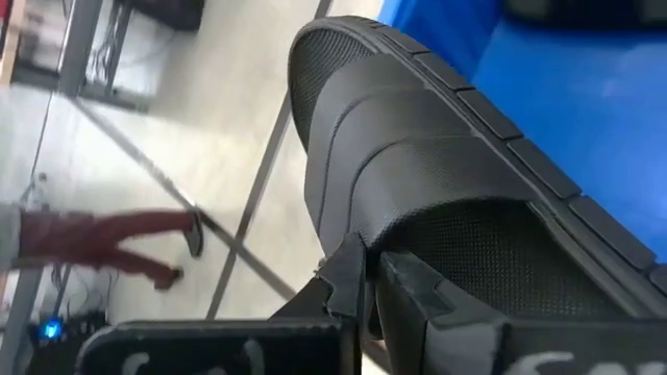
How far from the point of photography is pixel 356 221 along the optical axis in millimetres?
110

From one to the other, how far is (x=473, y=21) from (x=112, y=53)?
114.72 inches

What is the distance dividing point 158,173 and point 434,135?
107.66 inches

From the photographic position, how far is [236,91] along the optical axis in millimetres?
2063

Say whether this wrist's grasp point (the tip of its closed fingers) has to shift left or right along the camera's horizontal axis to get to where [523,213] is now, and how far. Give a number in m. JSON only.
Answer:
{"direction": "right", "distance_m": 0.051}

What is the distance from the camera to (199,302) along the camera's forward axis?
83.07 inches

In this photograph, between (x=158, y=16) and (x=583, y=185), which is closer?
(x=583, y=185)

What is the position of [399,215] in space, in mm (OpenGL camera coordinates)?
(18, -7, -97)

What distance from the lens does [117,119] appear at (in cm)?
292.0

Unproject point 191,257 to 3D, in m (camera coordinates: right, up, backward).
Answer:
(-0.946, -0.438, -2.193)

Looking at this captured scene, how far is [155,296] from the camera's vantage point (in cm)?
239.3

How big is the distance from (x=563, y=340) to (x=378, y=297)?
0.191 feet

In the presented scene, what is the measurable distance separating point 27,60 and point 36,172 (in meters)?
2.258

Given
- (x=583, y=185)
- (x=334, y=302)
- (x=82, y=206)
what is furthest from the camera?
(x=82, y=206)

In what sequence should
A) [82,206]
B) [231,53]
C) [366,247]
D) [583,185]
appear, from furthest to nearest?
[82,206], [231,53], [583,185], [366,247]

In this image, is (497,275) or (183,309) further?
(183,309)

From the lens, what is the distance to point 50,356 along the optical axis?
2.386m

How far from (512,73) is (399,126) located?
37.1 cm

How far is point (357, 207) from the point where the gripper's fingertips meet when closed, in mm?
14

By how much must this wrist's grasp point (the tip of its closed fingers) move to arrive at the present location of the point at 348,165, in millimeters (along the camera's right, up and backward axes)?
(-6, 28, -12)

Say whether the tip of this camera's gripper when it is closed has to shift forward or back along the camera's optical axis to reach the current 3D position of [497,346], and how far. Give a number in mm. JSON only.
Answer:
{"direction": "back", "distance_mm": 72}

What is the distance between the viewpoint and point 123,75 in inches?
114.54

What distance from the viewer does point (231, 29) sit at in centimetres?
212.9

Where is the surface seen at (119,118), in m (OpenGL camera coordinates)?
(-1.880, 0.627, -2.898)

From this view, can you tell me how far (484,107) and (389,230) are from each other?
0.218 ft

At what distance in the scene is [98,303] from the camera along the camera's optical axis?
2755mm

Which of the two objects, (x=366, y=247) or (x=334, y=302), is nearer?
(x=334, y=302)
